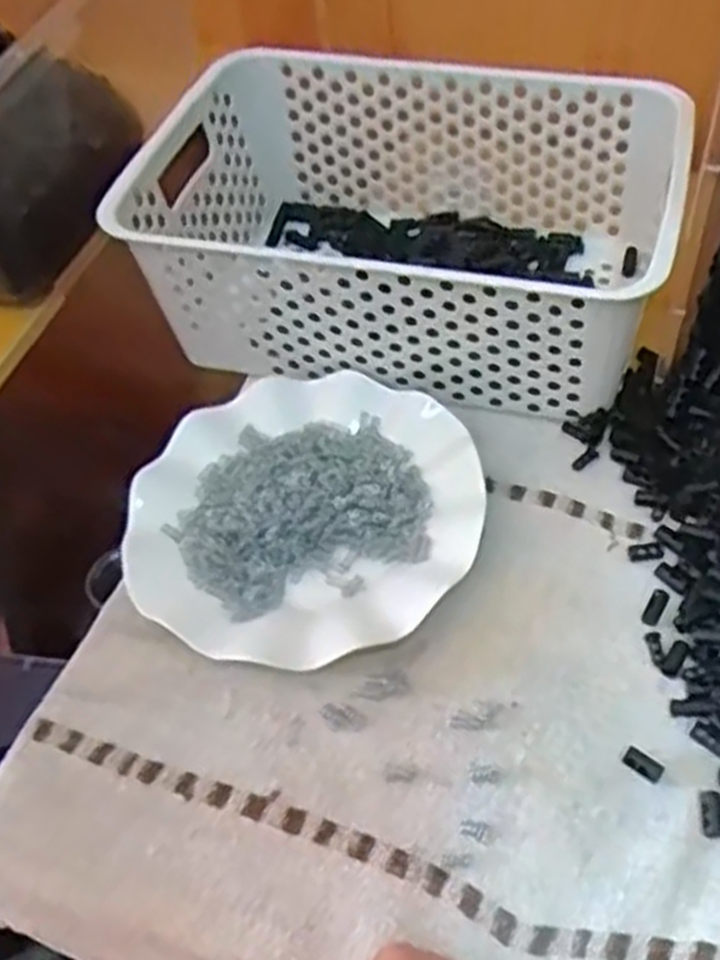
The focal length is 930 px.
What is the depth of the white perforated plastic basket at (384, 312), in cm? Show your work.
Edges: (112, 185), (674, 264)
Actual span ≈ 35.5 cm
Span in pixels = √((674 - 112)² + (264 - 185)²) = 568 px
Distance from the camera = focal length · actual span / span in pixels = 930 · 35.5 / 568 = 58.1 cm
